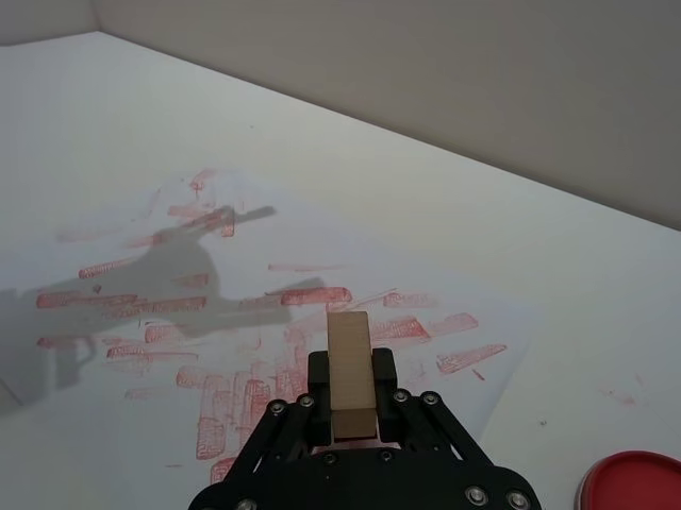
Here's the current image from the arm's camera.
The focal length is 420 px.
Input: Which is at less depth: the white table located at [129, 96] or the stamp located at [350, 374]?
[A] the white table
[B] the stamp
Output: B
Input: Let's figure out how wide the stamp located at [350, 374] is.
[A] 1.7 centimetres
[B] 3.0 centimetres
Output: A
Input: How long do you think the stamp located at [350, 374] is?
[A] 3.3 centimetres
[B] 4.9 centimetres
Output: B
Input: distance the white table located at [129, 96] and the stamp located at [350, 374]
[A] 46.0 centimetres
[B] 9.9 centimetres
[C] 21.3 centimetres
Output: A
